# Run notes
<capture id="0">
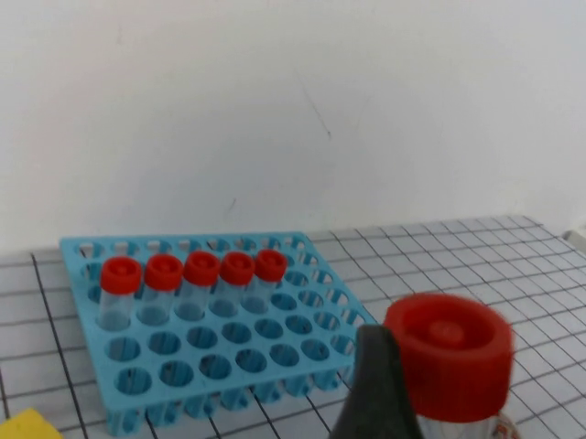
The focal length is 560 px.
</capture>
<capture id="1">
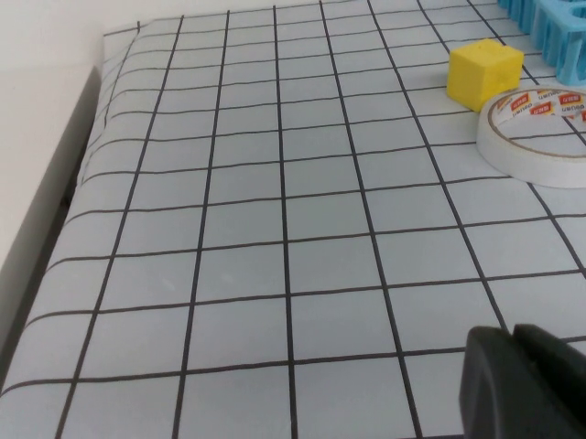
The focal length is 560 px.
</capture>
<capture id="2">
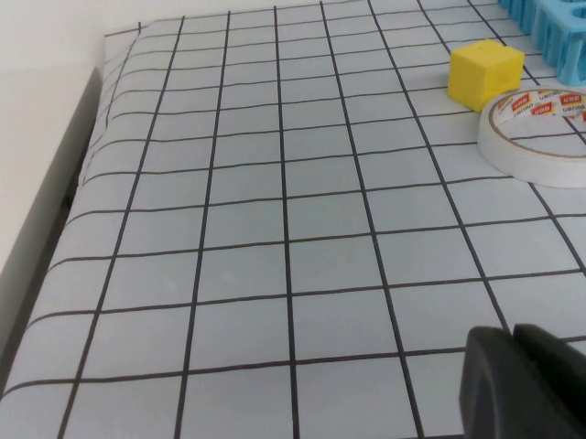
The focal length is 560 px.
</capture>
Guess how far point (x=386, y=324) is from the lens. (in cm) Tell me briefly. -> About 26.6 cm.
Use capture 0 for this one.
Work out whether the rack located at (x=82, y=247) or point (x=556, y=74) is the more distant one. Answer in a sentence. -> It would be point (x=556, y=74).
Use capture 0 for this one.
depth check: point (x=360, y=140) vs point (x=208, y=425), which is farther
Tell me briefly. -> Probably point (x=360, y=140).
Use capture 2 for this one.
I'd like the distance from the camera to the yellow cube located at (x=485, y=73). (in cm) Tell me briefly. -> Close to 38.5 cm.
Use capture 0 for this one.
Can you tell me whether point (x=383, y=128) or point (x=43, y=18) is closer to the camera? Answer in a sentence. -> Point (x=43, y=18) is in front.
